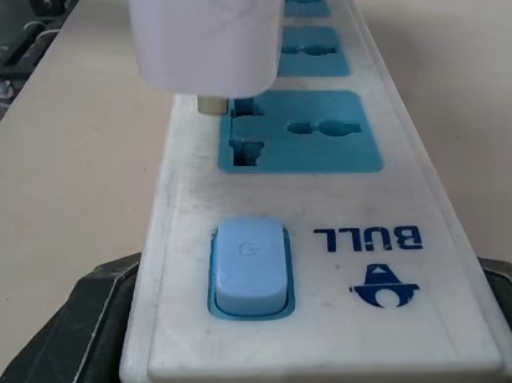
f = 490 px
### I'd like to know the distance between the switch and the white charger. Tell me briefly.
Best guess: 3.6 centimeters.

### To grasp the switch, what opening width is needed? Answer in a sentence.
It's about 1.1 centimeters across.

